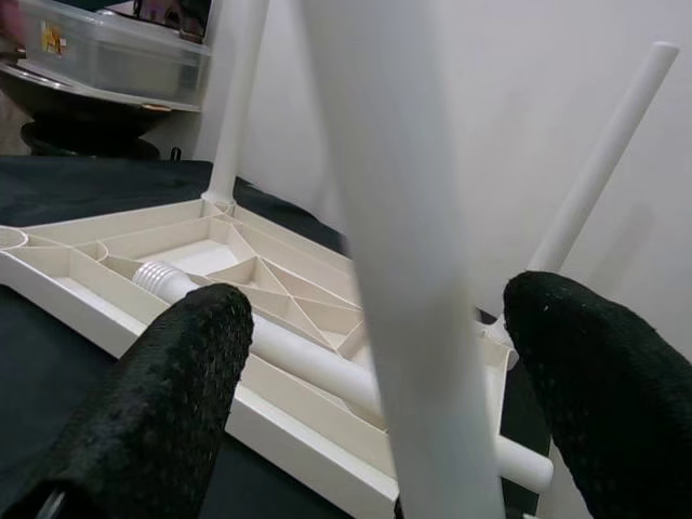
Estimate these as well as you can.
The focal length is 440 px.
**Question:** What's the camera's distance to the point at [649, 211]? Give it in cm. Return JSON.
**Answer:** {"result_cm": 57.0}

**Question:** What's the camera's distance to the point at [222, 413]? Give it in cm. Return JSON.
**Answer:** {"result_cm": 8.5}

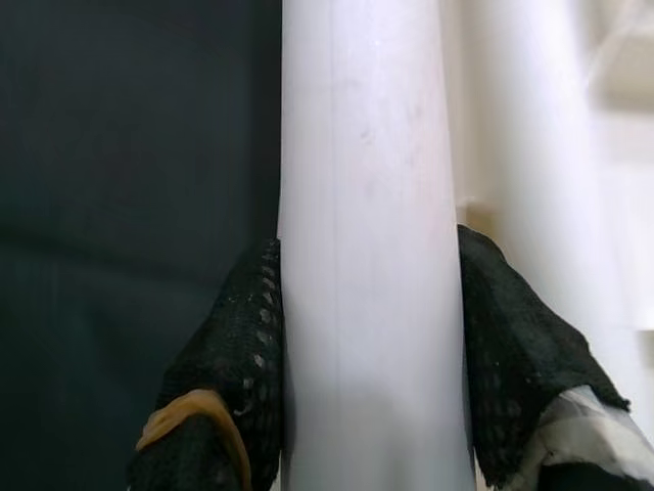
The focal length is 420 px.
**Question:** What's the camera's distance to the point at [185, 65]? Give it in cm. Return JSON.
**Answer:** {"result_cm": 16.2}

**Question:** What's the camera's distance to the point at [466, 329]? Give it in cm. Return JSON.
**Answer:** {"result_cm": 7.2}

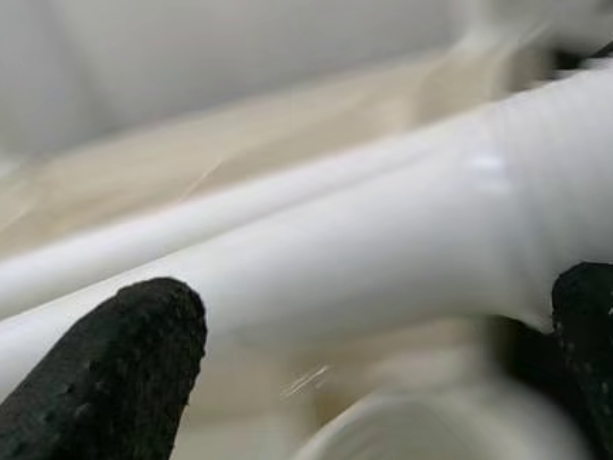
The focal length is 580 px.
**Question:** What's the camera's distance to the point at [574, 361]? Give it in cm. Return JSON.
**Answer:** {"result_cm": 8.9}

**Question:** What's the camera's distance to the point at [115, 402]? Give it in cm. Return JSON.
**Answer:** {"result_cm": 6.9}

